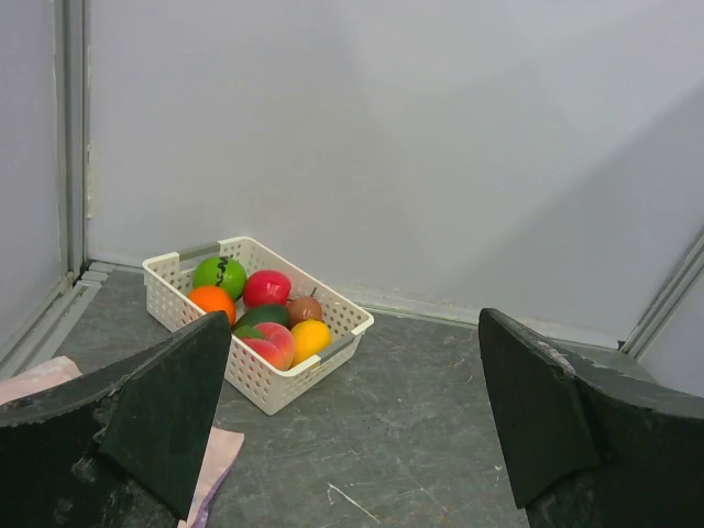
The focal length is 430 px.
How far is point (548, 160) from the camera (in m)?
0.780
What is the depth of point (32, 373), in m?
0.474
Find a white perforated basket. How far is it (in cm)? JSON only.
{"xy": [272, 387], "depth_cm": 51.6}
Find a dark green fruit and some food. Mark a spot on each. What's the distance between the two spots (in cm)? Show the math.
Dark green fruit: pixel (265, 312), depth ≈ 62.9 cm
Food: pixel (223, 272), depth ≈ 66.4 cm
Offset in the image plane ≈ 9.3 cm
Depth offset = 66.4 - 62.9 = 3.5 cm
Distance = √(offset in the image plane² + depth offset²) = √(9.3² + 3.5²) = 9.9 cm
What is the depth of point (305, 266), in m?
0.824
